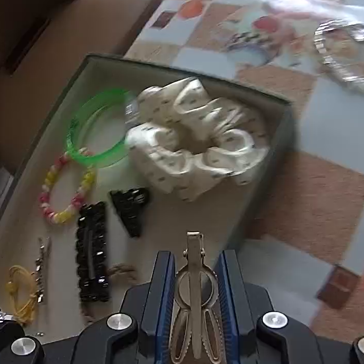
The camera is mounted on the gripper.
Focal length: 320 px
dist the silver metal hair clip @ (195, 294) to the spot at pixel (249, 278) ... 0.087 meters
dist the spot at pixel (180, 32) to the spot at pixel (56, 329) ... 0.305 meters
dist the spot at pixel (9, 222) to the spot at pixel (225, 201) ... 0.214 meters
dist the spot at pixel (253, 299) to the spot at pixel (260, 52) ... 0.222 meters
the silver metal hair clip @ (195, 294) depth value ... 0.122 meters
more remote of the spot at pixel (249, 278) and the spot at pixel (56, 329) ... The spot at pixel (56, 329)
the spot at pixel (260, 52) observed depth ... 0.249 meters
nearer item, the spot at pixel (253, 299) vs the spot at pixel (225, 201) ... The spot at pixel (253, 299)
